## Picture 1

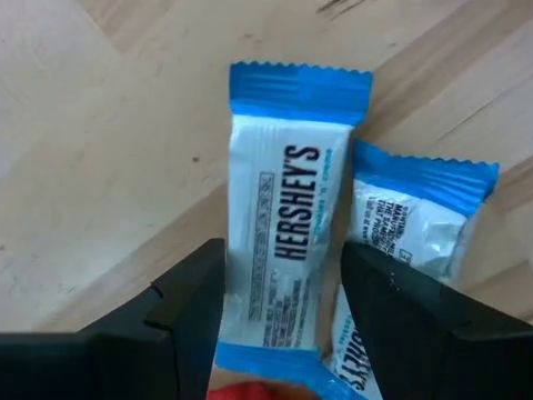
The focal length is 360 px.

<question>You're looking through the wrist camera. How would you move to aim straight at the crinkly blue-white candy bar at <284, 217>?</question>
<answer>left 0.2 inches and up 0.7 inches</answer>
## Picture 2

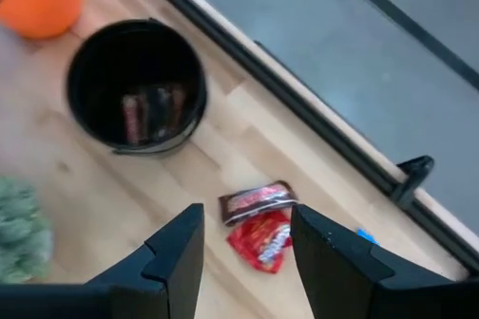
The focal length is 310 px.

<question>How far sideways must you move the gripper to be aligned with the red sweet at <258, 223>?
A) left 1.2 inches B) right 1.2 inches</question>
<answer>B) right 1.2 inches</answer>
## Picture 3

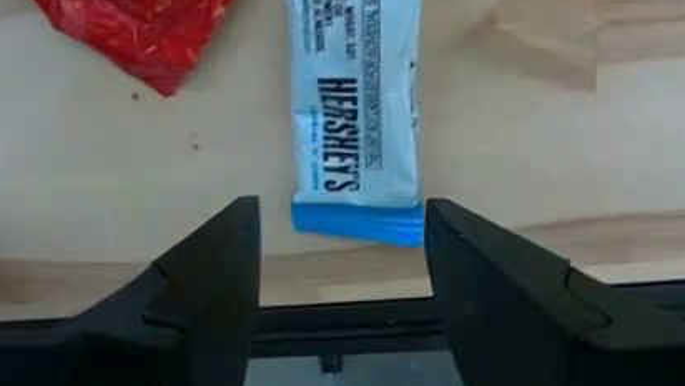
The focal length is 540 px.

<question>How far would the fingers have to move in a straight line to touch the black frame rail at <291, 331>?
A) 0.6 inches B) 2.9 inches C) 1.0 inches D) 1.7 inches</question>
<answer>B) 2.9 inches</answer>
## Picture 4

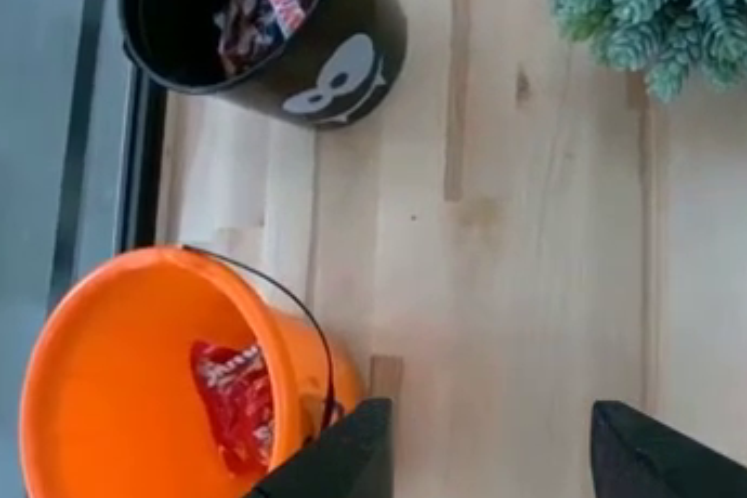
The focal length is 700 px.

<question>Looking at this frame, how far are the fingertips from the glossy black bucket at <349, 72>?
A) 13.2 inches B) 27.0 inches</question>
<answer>A) 13.2 inches</answer>
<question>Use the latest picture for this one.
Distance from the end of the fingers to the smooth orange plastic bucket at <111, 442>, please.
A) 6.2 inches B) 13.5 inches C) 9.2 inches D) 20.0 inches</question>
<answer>B) 13.5 inches</answer>
